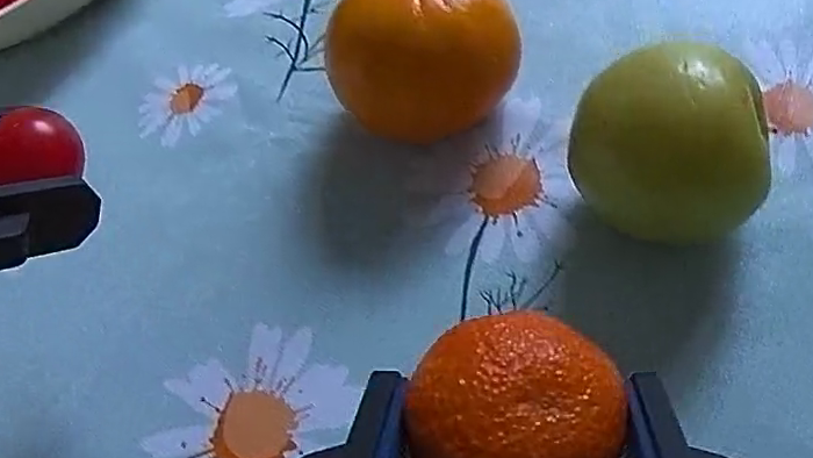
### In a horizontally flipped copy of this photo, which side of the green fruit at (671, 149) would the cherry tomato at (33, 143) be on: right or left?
Right.

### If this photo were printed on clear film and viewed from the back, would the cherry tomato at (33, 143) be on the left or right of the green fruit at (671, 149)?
Right.

